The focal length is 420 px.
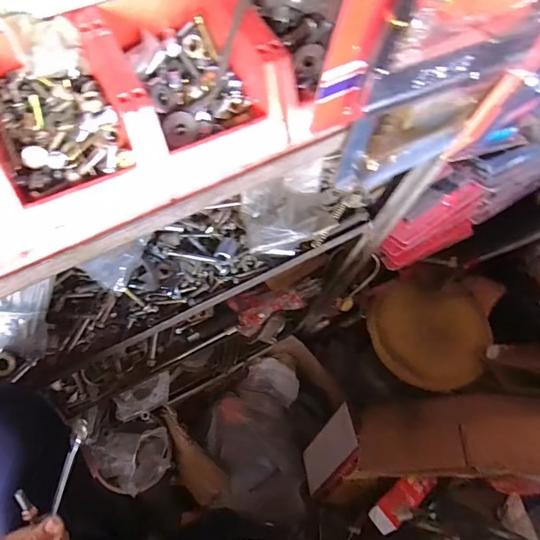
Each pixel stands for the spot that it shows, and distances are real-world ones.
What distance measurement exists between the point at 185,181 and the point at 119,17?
14.2 cm

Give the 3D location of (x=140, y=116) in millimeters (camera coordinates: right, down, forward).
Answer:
(-89, -104, 279)

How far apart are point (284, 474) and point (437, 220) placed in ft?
2.523

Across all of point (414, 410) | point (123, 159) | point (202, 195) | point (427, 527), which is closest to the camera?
point (123, 159)

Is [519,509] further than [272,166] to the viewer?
Yes

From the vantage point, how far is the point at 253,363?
3.865 feet

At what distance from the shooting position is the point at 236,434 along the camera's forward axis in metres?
1.119

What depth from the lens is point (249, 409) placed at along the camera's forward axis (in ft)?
3.759

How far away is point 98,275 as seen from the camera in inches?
21.08

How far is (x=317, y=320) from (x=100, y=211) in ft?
2.890

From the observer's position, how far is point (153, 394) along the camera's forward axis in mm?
952

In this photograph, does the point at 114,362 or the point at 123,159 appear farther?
the point at 114,362

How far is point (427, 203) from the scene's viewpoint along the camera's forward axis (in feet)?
2.501

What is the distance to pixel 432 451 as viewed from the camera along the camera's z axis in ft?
2.862

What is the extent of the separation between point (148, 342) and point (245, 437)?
498 millimetres

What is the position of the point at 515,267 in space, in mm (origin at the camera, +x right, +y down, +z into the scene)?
(775, -4, 1516)

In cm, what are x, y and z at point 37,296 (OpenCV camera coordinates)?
(-29.9, 3.3, 49.5)

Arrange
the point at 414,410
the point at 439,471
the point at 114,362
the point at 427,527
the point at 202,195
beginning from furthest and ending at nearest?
the point at 427,527, the point at 414,410, the point at 439,471, the point at 114,362, the point at 202,195

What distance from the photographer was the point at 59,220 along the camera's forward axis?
0.281 metres

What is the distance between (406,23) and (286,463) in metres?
1.112

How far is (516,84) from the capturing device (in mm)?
445

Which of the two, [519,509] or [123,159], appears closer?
[123,159]

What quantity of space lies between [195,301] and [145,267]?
0.084 meters
